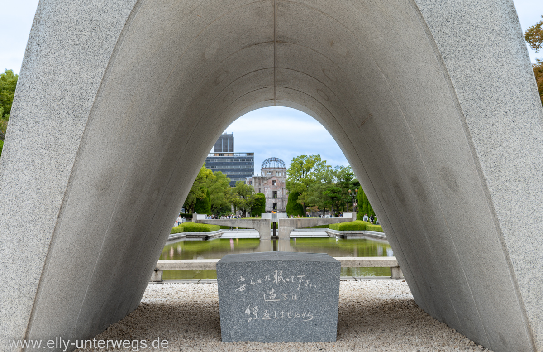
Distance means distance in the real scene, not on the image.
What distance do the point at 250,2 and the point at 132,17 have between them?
4.13 feet

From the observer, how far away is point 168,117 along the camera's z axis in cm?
389

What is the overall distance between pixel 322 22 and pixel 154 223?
11.2 ft

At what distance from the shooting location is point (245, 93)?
6.08m

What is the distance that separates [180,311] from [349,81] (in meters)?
4.56

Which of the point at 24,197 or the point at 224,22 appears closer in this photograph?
the point at 24,197

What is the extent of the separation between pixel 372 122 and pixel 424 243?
160 centimetres

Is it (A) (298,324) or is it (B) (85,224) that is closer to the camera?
(B) (85,224)

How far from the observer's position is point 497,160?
2.88m

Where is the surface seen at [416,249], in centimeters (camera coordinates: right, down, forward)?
(191, 97, 471)

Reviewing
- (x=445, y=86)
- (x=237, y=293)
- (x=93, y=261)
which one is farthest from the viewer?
(x=237, y=293)

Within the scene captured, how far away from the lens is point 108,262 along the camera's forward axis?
392 cm

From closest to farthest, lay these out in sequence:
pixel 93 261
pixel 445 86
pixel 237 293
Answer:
pixel 445 86 < pixel 93 261 < pixel 237 293

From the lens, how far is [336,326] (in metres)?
4.23

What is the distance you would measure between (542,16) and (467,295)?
57.7ft

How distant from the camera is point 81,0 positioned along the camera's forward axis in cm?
284

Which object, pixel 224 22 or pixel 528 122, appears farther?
pixel 224 22

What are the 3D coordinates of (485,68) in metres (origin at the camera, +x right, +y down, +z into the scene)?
(1.72, -0.86, 2.86)

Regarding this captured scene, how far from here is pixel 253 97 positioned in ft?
21.4

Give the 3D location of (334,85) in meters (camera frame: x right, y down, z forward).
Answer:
(0.85, -1.23, 4.86)

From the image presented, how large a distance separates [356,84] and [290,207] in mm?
44136

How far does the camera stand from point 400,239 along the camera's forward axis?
5.21 metres

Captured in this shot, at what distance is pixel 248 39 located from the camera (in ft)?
14.0
